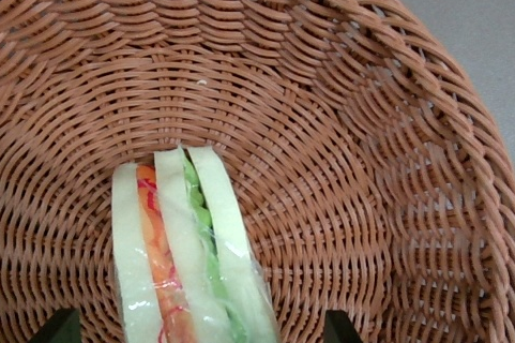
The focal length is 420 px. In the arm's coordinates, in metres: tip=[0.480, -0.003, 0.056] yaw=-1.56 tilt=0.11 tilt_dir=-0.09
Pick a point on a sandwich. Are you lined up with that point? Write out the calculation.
Sandwich: at (195, 287)
Where the gripper would land: (205, 317)
Gap right in the picture ≈ -0.002 m
Gap up in the picture ≈ 0.016 m
Picture right, in the arm's axes = (cos(yaw), sin(yaw)) = (cos(-1.56), sin(-1.56)) = (0.011, -1.000)
Picture up, in the arm's axes = (-sin(yaw), cos(yaw)) = (1.000, 0.011)
Move = gap right · picture right + gap up · picture up = -0.002 · (0.011, -1.000) + 0.016 · (1.000, 0.011) = (0.016, 0.002) m
New position = tip + move = (0.480, -0.003) + (0.016, 0.002) = (0.496, -0.001) m
Length of the move = √(0.016² + 0.002²) = 0.016 m
Lined up (within 0.02 m)? 0.016 < 0.02, so yes
